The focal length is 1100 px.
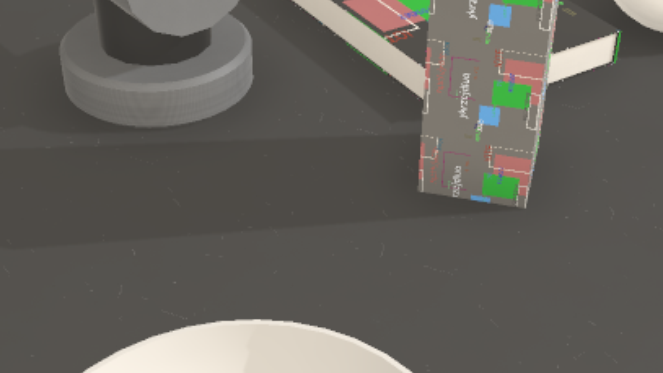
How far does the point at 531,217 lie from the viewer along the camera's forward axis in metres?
0.679

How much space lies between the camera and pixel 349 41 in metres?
0.857

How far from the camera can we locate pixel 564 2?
86.1 cm

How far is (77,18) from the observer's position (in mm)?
886

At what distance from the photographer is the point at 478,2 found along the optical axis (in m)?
0.614

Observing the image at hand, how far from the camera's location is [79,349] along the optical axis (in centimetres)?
58.6

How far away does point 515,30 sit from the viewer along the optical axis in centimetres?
61.8
